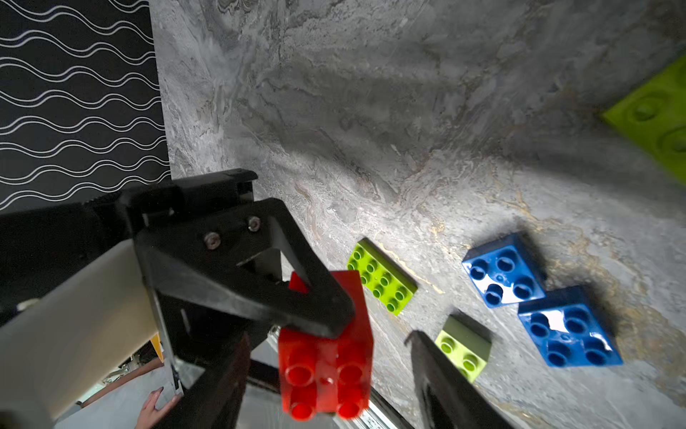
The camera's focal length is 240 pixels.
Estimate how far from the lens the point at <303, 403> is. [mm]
Its depth is about 90 millimetres.

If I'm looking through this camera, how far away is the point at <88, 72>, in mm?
459 millimetres from the camera.

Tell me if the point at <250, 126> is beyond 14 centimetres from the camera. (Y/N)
Y

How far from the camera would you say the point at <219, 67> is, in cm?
I'd estimate 31.8 centimetres.

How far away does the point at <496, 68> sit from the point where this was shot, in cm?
Around 14.0 centimetres.

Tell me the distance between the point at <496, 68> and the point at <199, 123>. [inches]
16.0 inches

